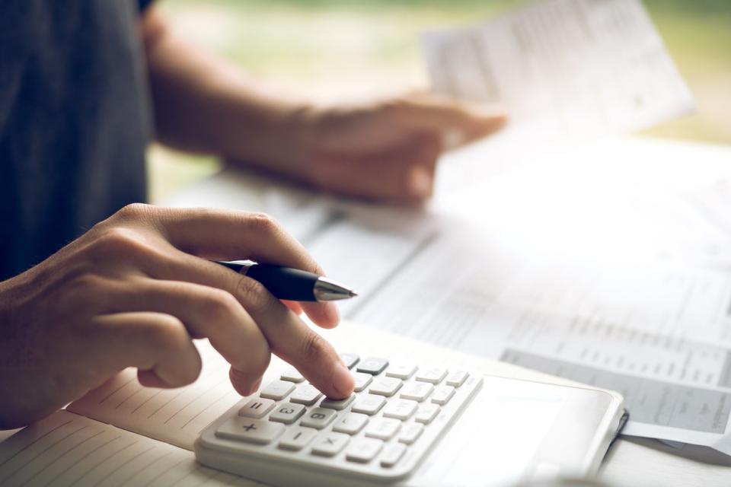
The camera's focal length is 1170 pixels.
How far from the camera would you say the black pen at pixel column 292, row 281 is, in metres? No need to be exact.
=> About 0.43 m.
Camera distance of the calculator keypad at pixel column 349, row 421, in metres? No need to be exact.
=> About 0.40 m.
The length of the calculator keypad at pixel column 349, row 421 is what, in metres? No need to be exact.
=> About 0.09 m.
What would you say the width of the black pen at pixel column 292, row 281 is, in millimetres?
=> About 11 mm.
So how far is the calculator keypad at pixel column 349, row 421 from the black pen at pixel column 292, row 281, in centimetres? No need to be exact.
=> About 6 cm.
